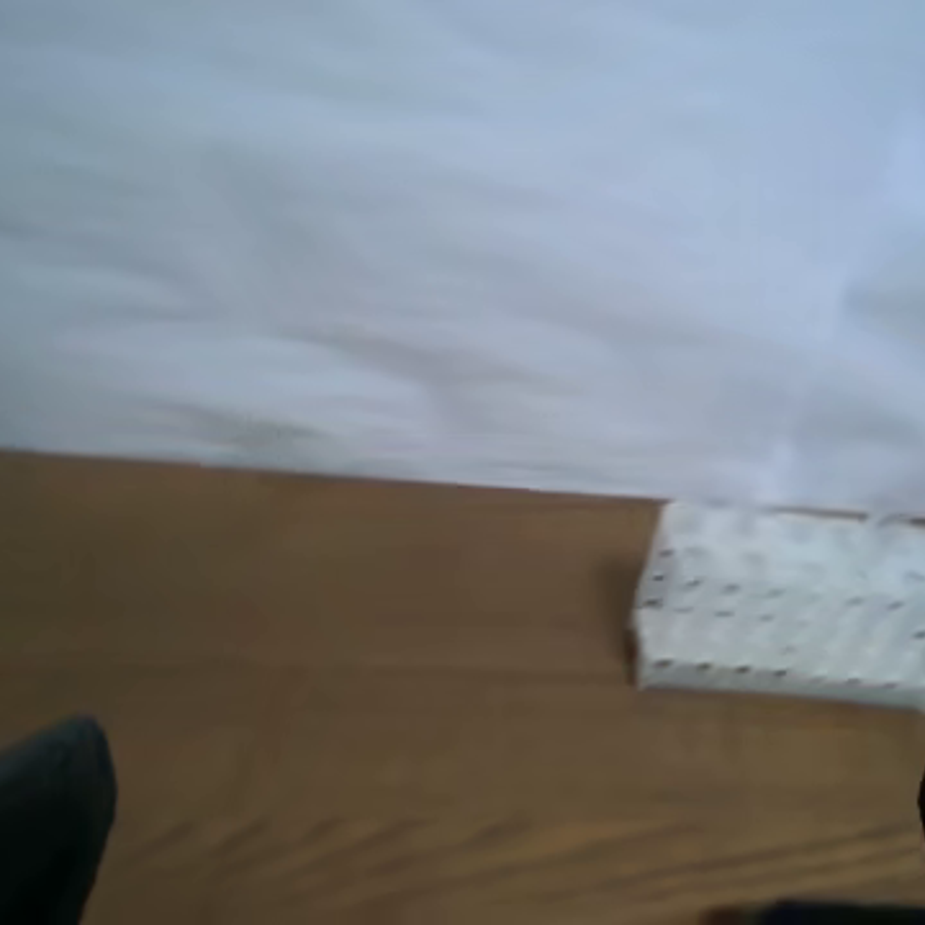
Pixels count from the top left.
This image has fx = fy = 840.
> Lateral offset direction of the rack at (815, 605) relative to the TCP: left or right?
It's right for the rack at (815, 605).
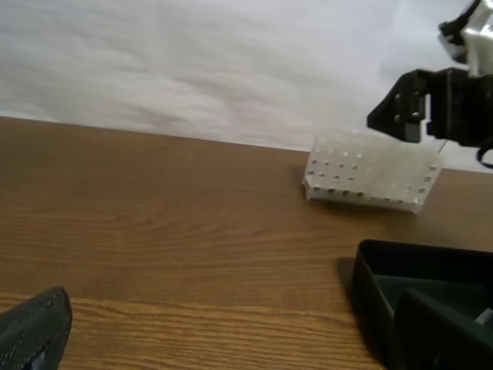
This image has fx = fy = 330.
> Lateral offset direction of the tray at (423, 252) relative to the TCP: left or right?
It's right for the tray at (423, 252).
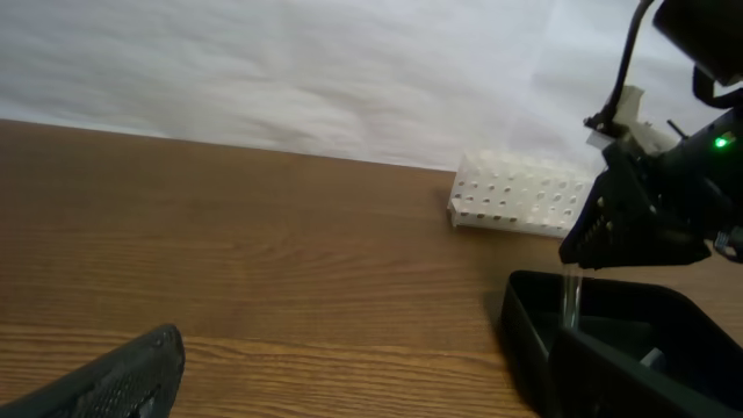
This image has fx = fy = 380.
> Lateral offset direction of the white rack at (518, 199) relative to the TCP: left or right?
It's right for the white rack at (518, 199).
